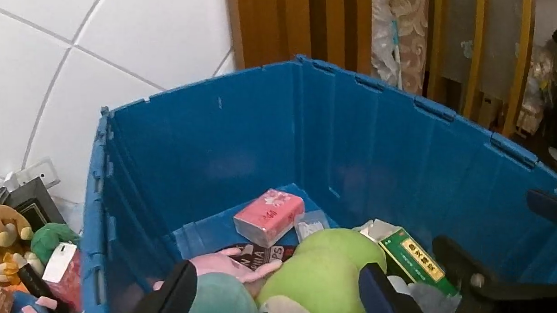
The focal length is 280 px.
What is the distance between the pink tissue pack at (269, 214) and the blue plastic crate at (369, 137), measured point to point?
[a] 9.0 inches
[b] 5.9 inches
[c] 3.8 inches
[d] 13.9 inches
[a]
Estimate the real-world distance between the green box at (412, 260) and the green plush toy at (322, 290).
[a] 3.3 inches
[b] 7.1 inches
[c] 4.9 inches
[b]
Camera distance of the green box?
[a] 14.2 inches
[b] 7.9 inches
[a]
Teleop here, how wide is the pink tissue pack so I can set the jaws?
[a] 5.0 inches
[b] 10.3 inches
[a]
